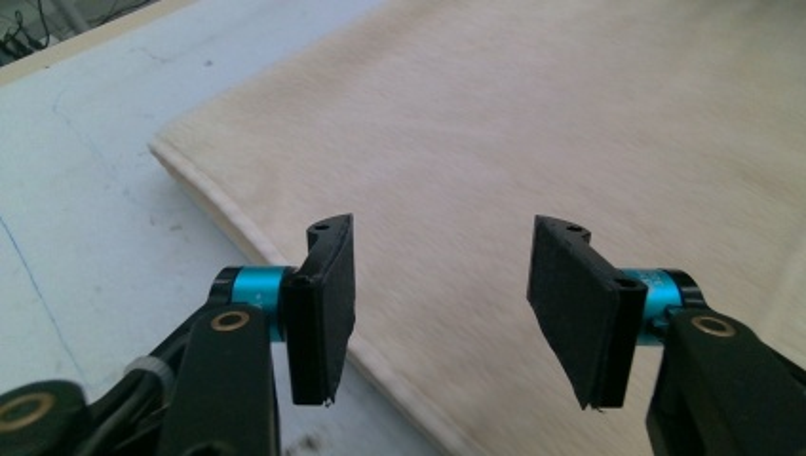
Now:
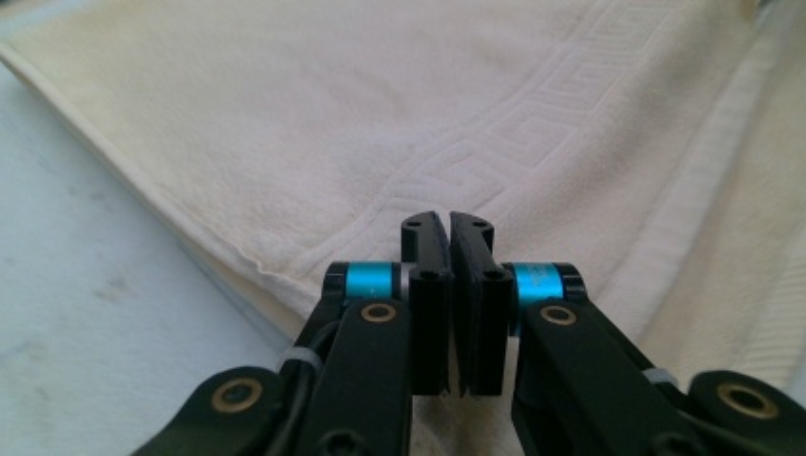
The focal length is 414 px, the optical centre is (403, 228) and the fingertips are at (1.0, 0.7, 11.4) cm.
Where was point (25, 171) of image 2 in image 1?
[109, 198]
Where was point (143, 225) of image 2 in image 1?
[222, 259]
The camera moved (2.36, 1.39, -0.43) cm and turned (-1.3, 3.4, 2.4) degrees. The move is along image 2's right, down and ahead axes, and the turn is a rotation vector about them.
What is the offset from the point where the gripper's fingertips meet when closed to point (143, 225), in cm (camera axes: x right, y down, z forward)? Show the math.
Same point in image 1: (222, 259)
Lens distortion: small
Corrected for the turn = (222, 259) rotated by (1.3, -3.4, -2.4) degrees = (194, 259)
Disparity in x = 194 - 143 = 51 px
Pixels from centre = 194 - 403 = -209 px
Depth = (focal length * move right - pixels from centre * move ahead) / disparity = (414 * 2.36 - (-209) * (-0.43)) / 51 = (977.04 - 89.87) / 51 = 887.17 / 51 = 17.4 cm
Right of the camera = (x - centre x) * depth / focal length = (143 - 403) * 17.4 / 414 = -10.9 cm
Down from the camera = (y - centre y) * depth / focal length = (225 - 228) * 17.4 / 414 = -0.1 cm
From the fingertips = (right, down, depth) - fingertips = (-10.9, -0.1, 17.4) - (1.0, 0.7, 11.4) = (-11.9, -0.8, 6.0) cm
Between the fingers? no
